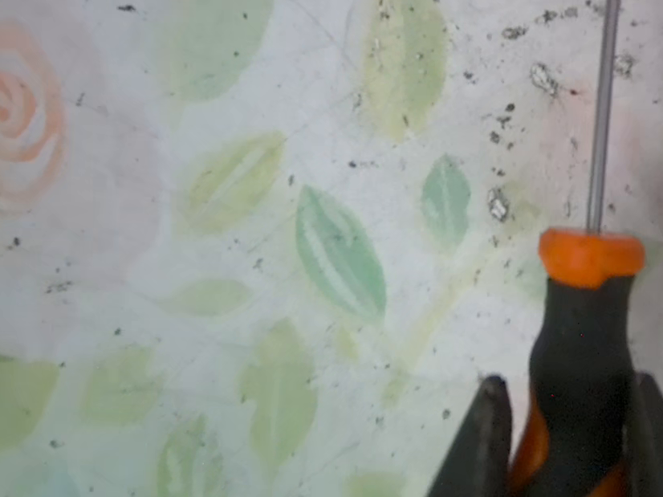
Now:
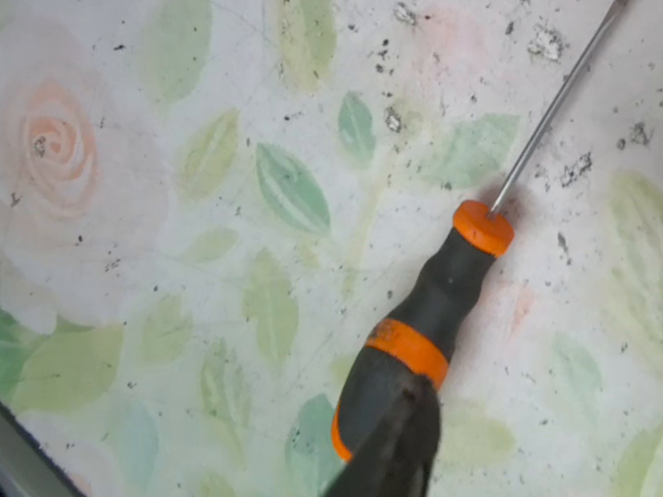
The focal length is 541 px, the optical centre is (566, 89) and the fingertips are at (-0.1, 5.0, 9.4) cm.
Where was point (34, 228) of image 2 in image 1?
out of view
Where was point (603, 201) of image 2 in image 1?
out of view
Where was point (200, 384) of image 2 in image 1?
[157, 464]
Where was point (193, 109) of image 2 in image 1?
[219, 118]
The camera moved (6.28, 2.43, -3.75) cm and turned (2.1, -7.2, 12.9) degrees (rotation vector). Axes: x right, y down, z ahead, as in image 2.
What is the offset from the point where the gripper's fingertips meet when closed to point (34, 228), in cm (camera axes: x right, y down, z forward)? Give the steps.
Match in image 1: out of view, so can't triangulate
Depth by eye ~ 20.9 cm
Right of the camera ~ -20.7 cm
Down from the camera ~ 5.0 cm
From the fingertips = (right, down, depth) - fingertips = (-20.7, 5.0, 20.9) - (-0.1, 5.0, 9.4) = (-20.6, 0.0, 11.5) cm
Would the fingertips close on that exact spot? no
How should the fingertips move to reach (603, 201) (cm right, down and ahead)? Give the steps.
Match in image 1: out of view, so can't triangulate
Depth by eye ~ 16.0 cm
Right of the camera ~ 1.1 cm
Down from the camera ~ 3.1 cm
From the fingertips = (right, down, depth) - fingertips = (1.1, 3.1, 16.0) - (-0.1, 5.0, 9.4) = (1.2, -1.9, 6.6) cm
Would the fingertips close on that exact spot? no
